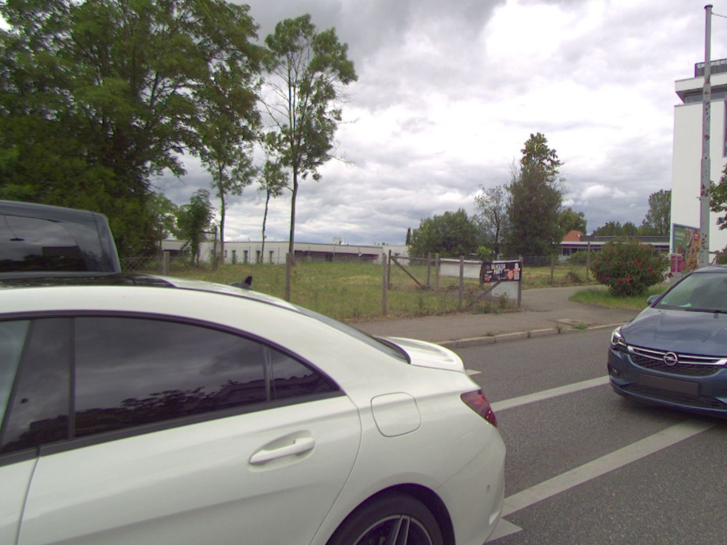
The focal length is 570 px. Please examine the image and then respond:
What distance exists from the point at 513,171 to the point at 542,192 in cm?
477

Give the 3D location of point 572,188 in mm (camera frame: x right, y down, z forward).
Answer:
(21478, -8263, 56574)

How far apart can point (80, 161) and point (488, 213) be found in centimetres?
4535

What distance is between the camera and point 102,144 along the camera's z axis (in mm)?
23950

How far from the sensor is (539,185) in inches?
2293

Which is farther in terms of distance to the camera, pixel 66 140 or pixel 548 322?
pixel 66 140

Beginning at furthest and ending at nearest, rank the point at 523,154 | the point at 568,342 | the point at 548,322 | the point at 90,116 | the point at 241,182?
the point at 523,154 > the point at 241,182 > the point at 90,116 > the point at 548,322 > the point at 568,342

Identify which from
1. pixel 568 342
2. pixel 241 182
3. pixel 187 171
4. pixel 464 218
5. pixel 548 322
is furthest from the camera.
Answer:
pixel 464 218

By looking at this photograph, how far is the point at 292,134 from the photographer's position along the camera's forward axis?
32.9 meters

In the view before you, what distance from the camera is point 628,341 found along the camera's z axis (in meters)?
5.58

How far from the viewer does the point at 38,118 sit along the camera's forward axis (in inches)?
866

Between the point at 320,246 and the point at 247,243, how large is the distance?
9.81m

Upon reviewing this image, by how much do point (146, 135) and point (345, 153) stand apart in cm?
1237

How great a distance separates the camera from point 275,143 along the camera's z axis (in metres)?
41.3

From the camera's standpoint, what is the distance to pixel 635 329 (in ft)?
18.0

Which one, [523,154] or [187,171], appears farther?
[523,154]

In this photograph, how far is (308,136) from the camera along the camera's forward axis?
104 ft

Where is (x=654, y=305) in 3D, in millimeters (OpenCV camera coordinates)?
(3277, 355, 6169)

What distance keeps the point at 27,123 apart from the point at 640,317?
22823mm

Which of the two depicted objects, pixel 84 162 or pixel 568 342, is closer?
pixel 568 342

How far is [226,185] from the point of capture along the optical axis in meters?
39.2

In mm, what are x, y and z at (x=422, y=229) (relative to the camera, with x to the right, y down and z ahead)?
(5811, -3954, 54319)

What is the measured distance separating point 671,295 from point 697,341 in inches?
60.7
